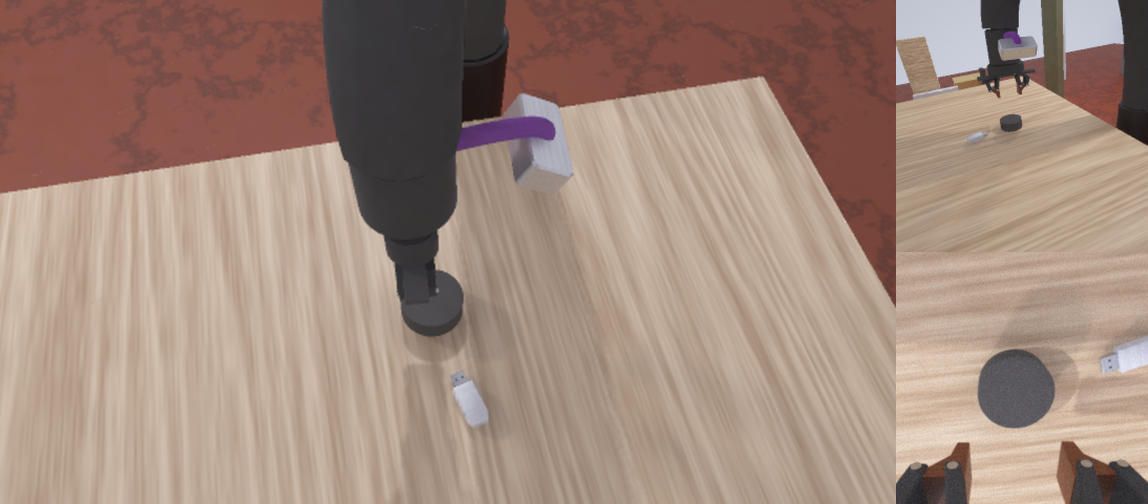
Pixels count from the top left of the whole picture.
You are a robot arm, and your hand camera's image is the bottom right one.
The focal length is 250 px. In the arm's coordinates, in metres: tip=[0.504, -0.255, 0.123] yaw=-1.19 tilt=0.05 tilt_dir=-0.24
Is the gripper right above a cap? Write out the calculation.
Cap: at (1015, 389)
Going straight down, the gripper lands at: (1006, 410)
Gap right in the picture: about 0.006 m
Gap up in the picture: about 0.017 m
Picture right, in the arm's axes = (cos(yaw), sin(yaw)) = (cos(-1.19), sin(-1.19)) = (0.372, -0.928)
Picture up, in the arm's axes = (-sin(yaw), cos(yaw)) = (0.928, 0.372)
Move = gap right * picture right + gap up * picture up = 0.006 * (0.372, -0.928) + 0.017 * (0.928, 0.372) = (0.018, 0.001) m
Target = tip + move = (0.504, -0.255) + (0.018, 0.001) = (0.522, -0.254) m
Length of the move = sqrt(0.018^2 + 0.001^2) = 0.018 m
Lined up (within 0.02 m)? 0.018 < 0.02, so yes
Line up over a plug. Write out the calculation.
Plug: at (1136, 353)
Going straight down, the gripper lands at: (1006, 410)
Gap right in the picture: about 0.092 m
Gap up in the picture: about 0.036 m
Picture right, in the arm's axes = (cos(yaw), sin(yaw)) = (cos(-1.19), sin(-1.19)) = (0.372, -0.928)
Picture up, in the arm's axes = (-sin(yaw), cos(yaw)) = (0.928, 0.372)
Move = gap right * picture right + gap up * picture up = 0.092 * (0.372, -0.928) + 0.036 * (0.928, 0.372) = (0.068, -0.072) m
Target = tip + move = (0.504, -0.255) + (0.068, -0.072) = (0.572, -0.327) m
Length of the move = sqrt(0.068^2 + (-0.072)^2) = 0.099 m
Lined up before moving (within 0.02 m)? 0.099 >= 0.02, so no
